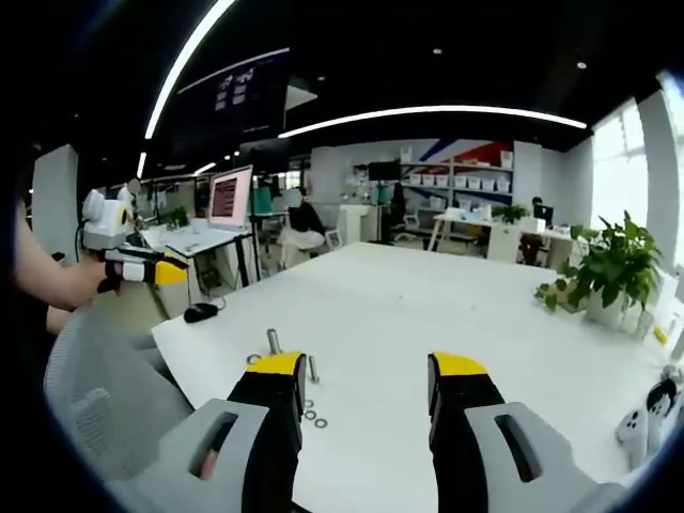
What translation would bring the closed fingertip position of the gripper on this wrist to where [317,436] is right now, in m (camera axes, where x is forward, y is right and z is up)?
(0.109, -0.068, -0.198)

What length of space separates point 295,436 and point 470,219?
3.094m

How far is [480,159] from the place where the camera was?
4.241 meters

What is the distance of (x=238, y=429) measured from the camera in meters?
0.045

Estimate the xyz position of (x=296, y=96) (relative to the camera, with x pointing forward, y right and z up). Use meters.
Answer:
(2.555, -0.886, 2.257)

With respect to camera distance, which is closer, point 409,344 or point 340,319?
point 409,344

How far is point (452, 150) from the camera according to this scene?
456.5 cm

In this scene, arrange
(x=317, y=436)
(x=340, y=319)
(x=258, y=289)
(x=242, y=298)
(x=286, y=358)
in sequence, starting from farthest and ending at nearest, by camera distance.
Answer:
(x=258, y=289) → (x=242, y=298) → (x=340, y=319) → (x=317, y=436) → (x=286, y=358)

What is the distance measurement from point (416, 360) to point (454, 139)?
546.9 cm

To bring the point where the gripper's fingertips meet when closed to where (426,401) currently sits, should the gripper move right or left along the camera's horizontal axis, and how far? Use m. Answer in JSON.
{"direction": "right", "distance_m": 0.098}

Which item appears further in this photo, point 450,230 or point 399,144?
point 399,144

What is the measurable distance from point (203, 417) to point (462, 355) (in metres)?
0.466

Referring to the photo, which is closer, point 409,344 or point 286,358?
point 286,358

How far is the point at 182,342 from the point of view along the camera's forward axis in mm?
389

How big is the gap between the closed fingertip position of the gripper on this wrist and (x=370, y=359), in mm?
316

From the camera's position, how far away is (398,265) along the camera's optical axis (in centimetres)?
96.8

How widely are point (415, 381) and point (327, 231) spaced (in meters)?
2.329

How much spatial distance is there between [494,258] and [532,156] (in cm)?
310.0

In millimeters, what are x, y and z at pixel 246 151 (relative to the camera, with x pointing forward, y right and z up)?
(1673, -996, 921)

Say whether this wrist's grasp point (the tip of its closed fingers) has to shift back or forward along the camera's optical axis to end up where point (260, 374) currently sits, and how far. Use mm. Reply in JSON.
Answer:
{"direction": "back", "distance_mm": 49}

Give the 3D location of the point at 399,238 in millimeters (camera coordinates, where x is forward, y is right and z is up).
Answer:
(4622, 835, 336)

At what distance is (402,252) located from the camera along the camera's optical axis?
1.159m

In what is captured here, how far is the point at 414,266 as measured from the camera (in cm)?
94.5

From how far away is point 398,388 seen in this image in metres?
0.330

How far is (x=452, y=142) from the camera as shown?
4.530 m

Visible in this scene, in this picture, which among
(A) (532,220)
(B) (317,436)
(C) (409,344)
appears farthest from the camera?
(A) (532,220)

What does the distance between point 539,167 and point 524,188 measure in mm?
651
